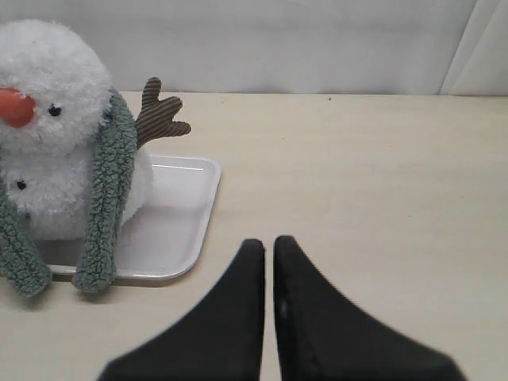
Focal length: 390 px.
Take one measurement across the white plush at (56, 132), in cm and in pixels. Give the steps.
Real size ~ 17.8 cm
Opposite edges: (56, 23), (56, 239)
Size in pixels = 239 - 23 = 216 px
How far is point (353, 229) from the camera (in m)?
0.41
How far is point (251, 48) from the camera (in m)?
0.67
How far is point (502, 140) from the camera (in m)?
0.58
